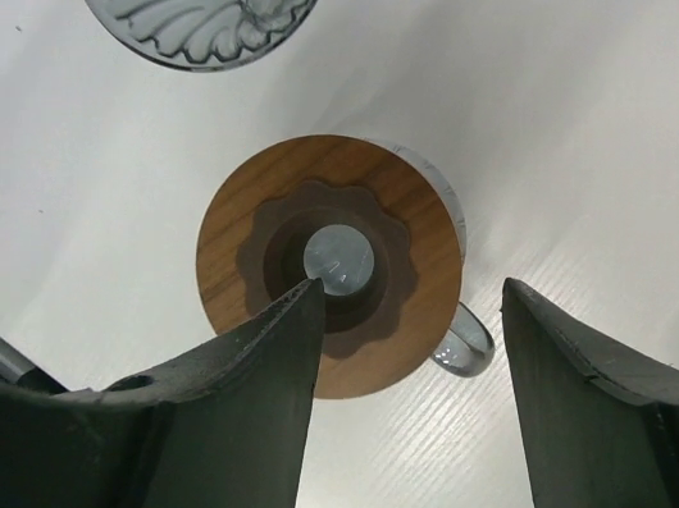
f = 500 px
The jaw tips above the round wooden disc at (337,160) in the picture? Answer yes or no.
no

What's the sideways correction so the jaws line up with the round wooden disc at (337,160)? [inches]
1.0 to the left

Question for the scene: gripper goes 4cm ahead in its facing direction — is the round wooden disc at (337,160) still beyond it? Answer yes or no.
yes

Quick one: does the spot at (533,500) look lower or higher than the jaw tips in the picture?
lower

